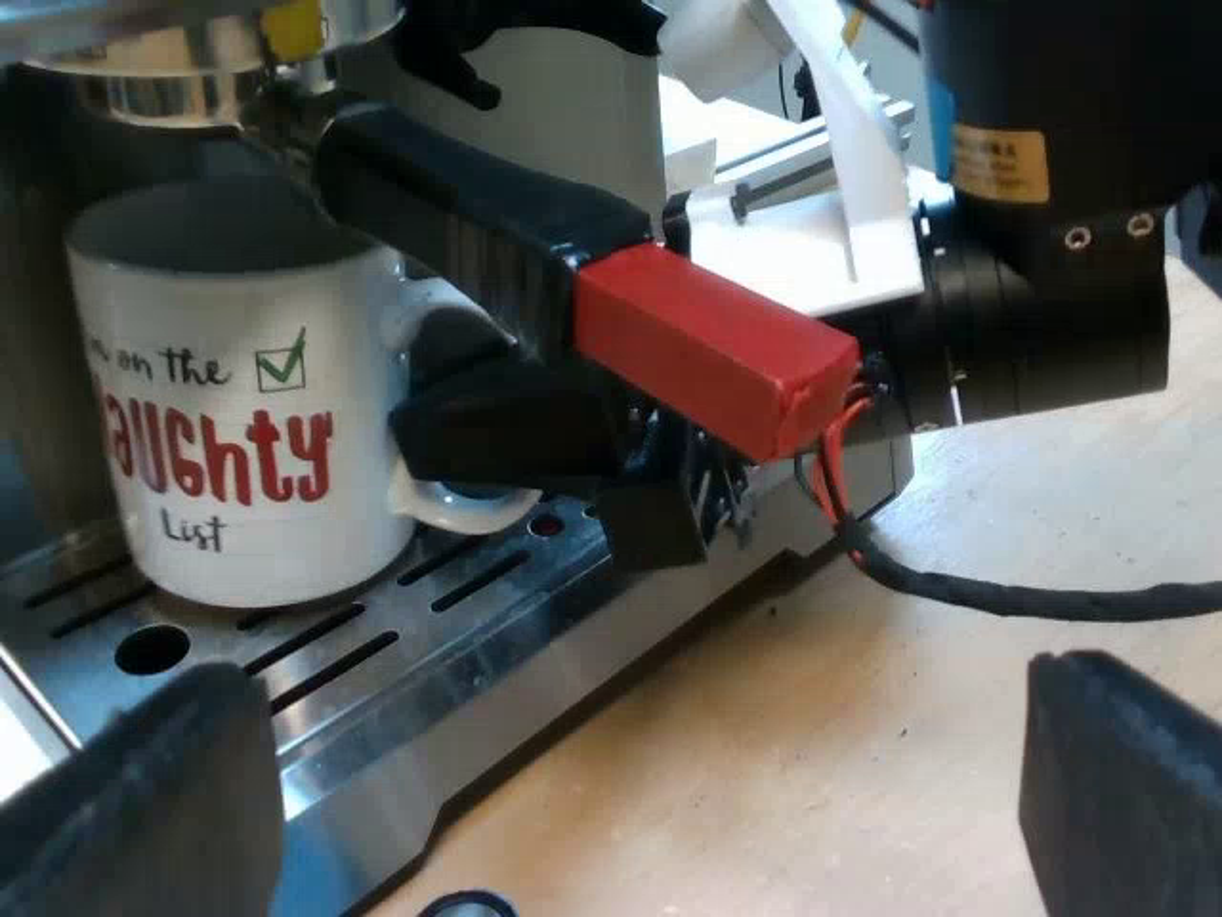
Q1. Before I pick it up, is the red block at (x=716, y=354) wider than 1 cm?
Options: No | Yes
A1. Yes

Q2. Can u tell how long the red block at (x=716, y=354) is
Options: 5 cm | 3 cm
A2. 5 cm

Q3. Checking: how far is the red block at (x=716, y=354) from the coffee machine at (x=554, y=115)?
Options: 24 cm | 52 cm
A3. 24 cm

